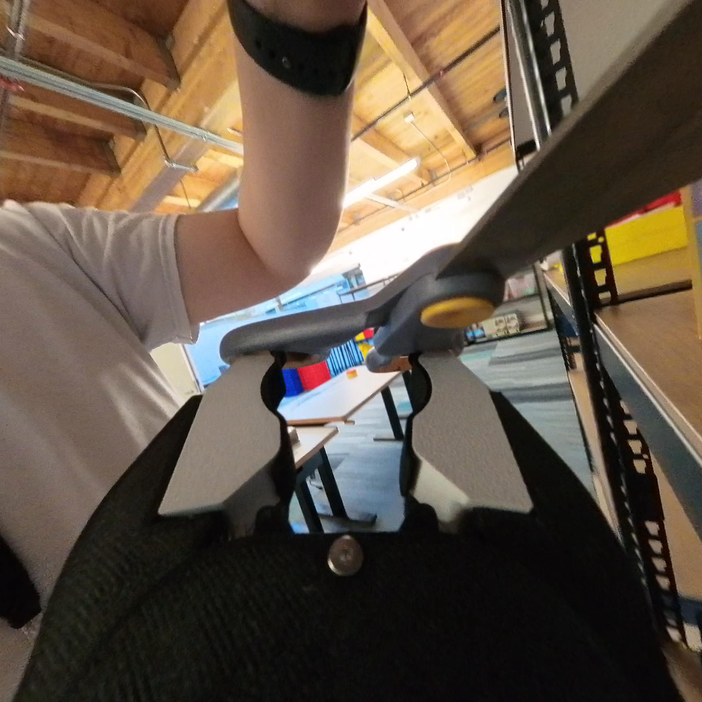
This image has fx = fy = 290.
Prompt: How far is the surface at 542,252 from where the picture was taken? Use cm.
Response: Its depth is about 7 centimetres.

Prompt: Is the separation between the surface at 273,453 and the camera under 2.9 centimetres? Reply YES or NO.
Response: NO

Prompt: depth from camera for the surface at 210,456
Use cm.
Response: Close to 7 centimetres.

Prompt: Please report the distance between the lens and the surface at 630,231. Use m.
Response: It's 0.78 metres away.

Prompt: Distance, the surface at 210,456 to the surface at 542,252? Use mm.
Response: I get 96 millimetres.

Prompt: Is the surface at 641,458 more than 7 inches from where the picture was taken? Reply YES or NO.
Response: YES

